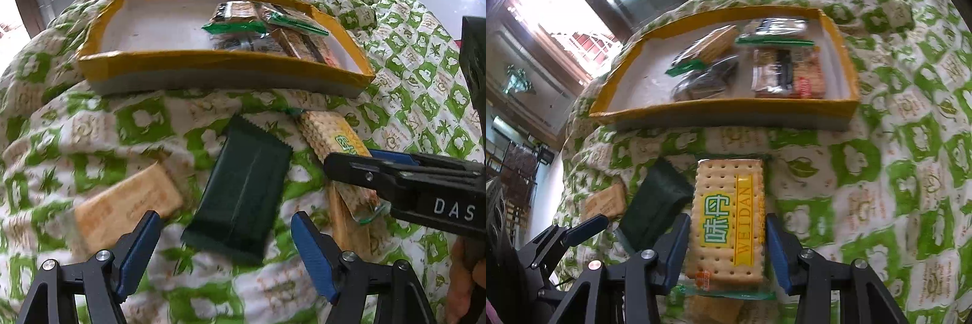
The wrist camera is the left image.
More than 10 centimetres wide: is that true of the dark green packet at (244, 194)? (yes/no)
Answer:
no
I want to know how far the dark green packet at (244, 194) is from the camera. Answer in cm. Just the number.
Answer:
12.8
